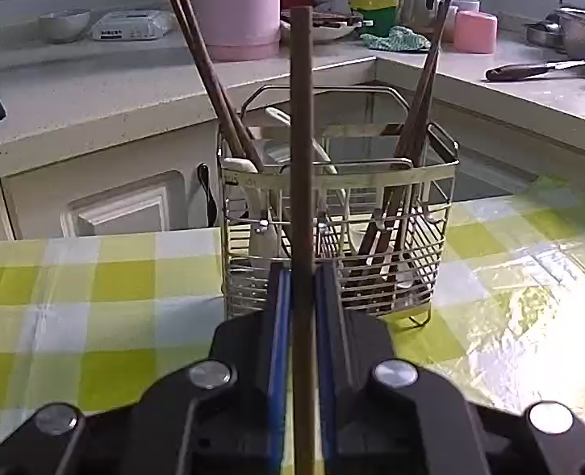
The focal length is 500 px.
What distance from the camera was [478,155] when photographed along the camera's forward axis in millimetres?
703

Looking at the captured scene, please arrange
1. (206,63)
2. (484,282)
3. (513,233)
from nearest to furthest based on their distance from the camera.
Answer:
1. (206,63)
2. (484,282)
3. (513,233)

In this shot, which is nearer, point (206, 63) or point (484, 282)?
point (206, 63)

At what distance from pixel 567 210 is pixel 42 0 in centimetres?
104.4

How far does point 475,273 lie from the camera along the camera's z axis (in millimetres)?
443

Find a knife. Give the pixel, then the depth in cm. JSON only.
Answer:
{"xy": [539, 70], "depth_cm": 66.2}

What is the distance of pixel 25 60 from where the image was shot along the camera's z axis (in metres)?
0.728

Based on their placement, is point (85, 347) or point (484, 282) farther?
point (484, 282)

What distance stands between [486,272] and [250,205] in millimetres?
257

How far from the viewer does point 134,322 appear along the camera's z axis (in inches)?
15.01

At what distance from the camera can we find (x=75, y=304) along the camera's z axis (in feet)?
1.287

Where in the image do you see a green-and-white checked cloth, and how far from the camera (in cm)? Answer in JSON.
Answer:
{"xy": [22, 335], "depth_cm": 35.4}

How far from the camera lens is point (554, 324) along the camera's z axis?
1.240 ft

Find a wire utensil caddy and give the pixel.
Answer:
[419,239]

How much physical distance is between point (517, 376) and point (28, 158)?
19.48 inches

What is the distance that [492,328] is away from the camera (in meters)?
0.380

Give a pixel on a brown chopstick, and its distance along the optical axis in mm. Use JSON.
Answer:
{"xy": [302, 125], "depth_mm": 119}

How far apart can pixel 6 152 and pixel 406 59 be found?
594 mm

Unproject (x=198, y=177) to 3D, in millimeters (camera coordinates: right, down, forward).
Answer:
(-126, -80, 661)

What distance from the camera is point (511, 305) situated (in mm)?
402

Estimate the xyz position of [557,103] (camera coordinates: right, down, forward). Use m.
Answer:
(0.351, -0.165, 0.572)
